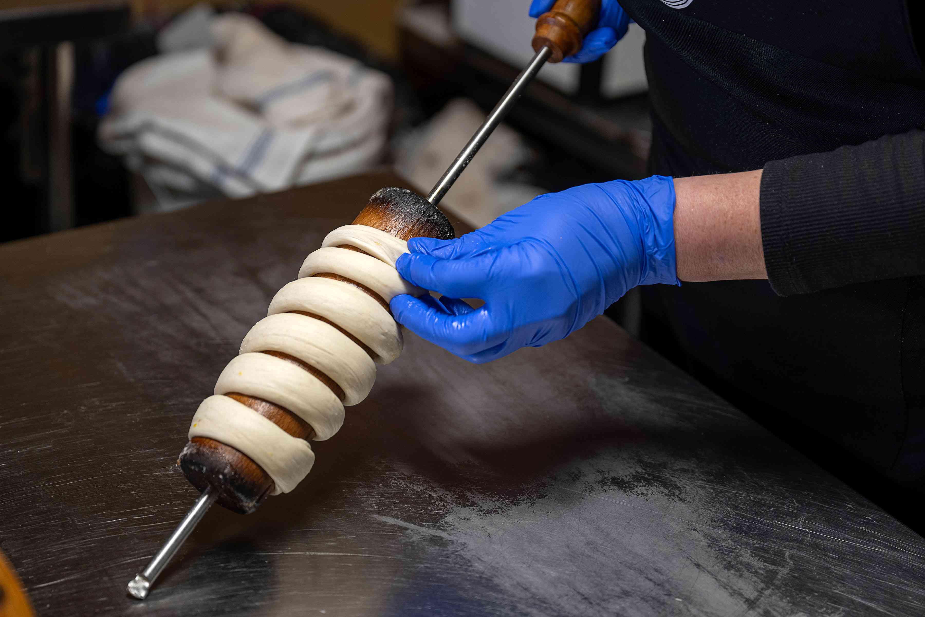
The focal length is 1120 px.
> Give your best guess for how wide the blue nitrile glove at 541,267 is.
86 mm
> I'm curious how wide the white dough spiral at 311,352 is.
77 mm
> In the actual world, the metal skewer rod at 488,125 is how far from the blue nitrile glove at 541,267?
127 mm
